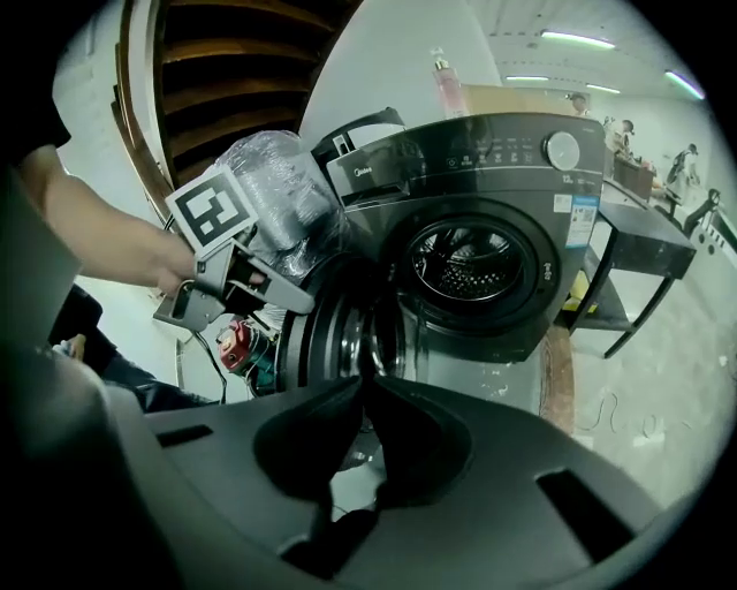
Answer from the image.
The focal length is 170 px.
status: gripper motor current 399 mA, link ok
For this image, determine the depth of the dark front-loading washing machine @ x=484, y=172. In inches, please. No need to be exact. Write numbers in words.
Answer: nine inches
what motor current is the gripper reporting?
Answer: The gripper motor current is 399 mA.
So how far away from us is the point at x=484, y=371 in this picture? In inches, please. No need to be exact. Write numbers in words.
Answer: twenty-five inches
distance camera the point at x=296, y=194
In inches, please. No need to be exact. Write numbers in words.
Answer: twenty-two inches
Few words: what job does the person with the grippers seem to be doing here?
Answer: operating a front-loading appliance
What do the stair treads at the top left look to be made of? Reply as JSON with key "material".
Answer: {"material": "wood"}
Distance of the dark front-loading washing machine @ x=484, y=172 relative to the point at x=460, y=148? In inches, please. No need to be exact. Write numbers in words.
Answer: two inches
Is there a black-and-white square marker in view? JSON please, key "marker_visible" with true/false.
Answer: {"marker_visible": true}
